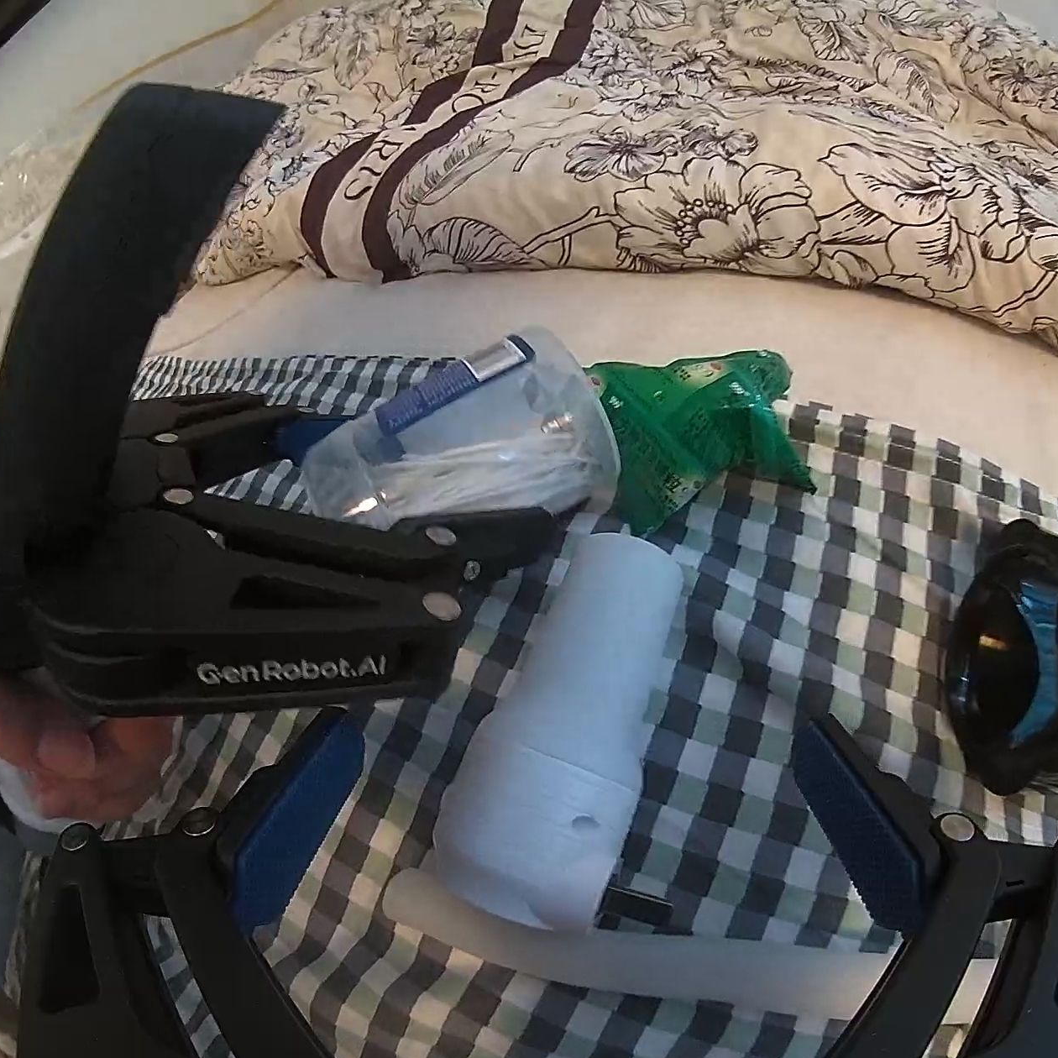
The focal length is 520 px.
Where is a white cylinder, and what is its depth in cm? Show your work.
Pixel: (572, 714)
Opposite edges: (497, 699), (643, 757)
Span in pixels = √((643 - 497)² + (757 - 699)²) = 157 px
True span ≈ 3.6 cm
Distance from the camera = focal length · true span / span in pixels = 520 · 3.6 / 157 = 11.9 cm
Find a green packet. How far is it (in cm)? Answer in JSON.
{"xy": [683, 419], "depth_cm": 14.7}
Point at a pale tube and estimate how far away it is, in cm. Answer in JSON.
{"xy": [624, 949], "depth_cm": 9.8}
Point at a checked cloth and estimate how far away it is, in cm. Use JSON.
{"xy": [833, 547], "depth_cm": 15.0}
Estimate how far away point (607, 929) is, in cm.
10.5
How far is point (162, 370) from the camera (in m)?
0.33
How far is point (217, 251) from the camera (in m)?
0.41
